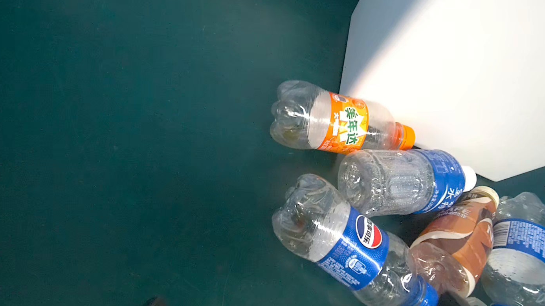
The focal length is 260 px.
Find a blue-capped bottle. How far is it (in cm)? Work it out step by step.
Pixel: (321, 228)
Endpoints: (338, 280), (379, 228)
Apparent size = √((379 − 338)² + (280 − 228)²) = 66 px
True size ≈ 5.1 cm
Distance from the camera = focal length × true size / apparent size = 260 × 5.1 / 66 = 20.1 cm
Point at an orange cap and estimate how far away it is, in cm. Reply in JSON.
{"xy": [407, 140], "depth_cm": 27.9}
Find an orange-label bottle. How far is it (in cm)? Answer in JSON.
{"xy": [349, 115], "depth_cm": 24.4}
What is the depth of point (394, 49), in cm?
22.5
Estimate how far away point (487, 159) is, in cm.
33.2
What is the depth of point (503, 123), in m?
0.269
